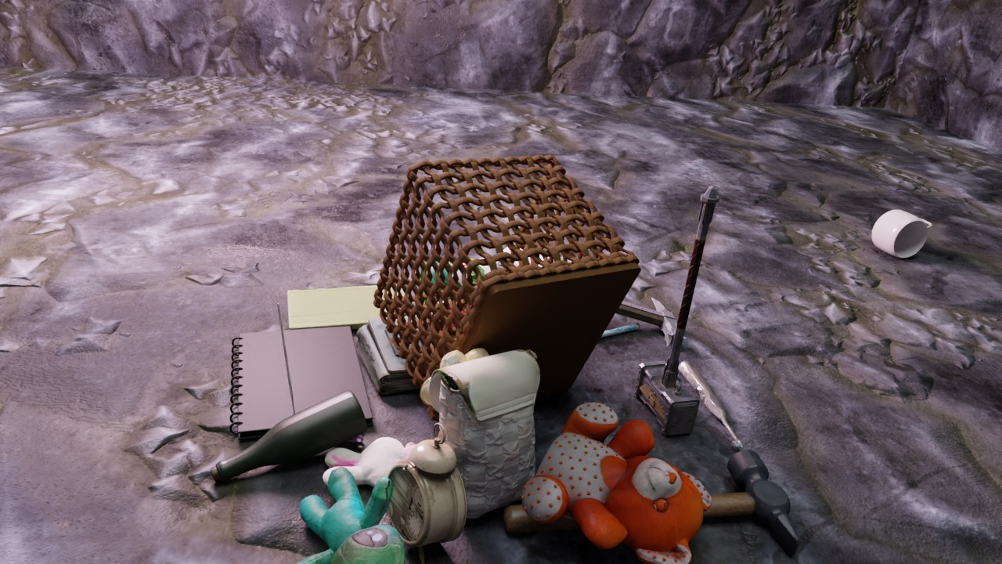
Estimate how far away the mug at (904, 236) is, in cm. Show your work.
Endpoints: (874, 222), (924, 244)
Actual span ≈ 11.7 cm
Span in pixels = √((924 − 874)² + (244 − 222)²) = 55 px
Focal length ≈ 720 px
Distance from the camera = focal length × actual span / span in pixels = 720 × 11.7 / 55 = 153.2 cm
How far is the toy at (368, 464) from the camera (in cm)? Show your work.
Endpoints: (322, 474), (409, 454)
Actual span ≈ 10.1 cm
Span in pixels = √((409 − 322)² + (474 − 454)²) = 89 px
Distance from the camera = focal length × actual span / span in pixels = 720 × 10.1 / 89 = 81.7 cm
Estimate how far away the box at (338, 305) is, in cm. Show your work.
Endpoints: (287, 312), (378, 309)
Actual span ≈ 14.4 cm
Span in pixels = √((378 − 287)² + (312 − 309)²) = 91 px
Distance from the camera = focal length × actual span / span in pixels = 720 × 14.4 / 91 = 113.9 cm
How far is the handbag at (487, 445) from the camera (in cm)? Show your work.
Endpoints: (480, 356), (480, 517)
Actual span ≈ 17.6 cm
Span in pixels = 517 − 356 = 161 px
Distance from the camera = focal length × actual span / span in pixels = 720 × 17.6 / 161 = 78.7 cm
